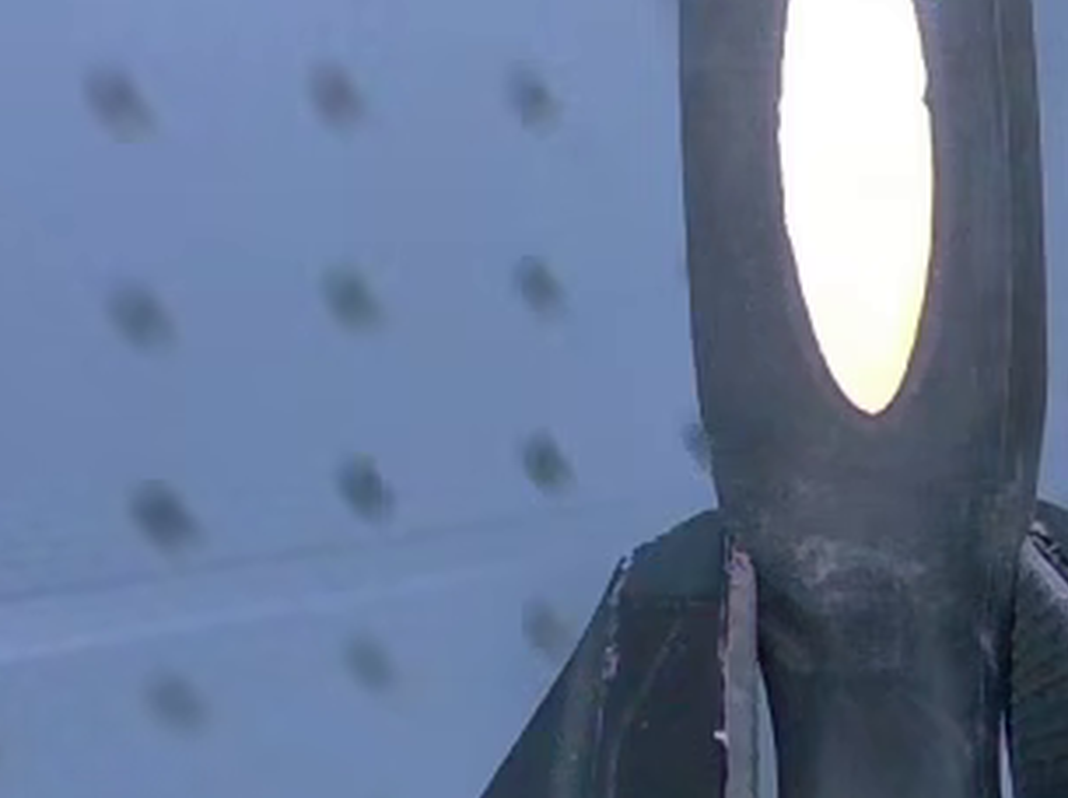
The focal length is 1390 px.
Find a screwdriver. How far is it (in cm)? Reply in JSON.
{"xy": [859, 19], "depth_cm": 8.6}
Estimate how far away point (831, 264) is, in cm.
8.6
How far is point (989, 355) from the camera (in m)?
0.088
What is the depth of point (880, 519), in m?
0.086
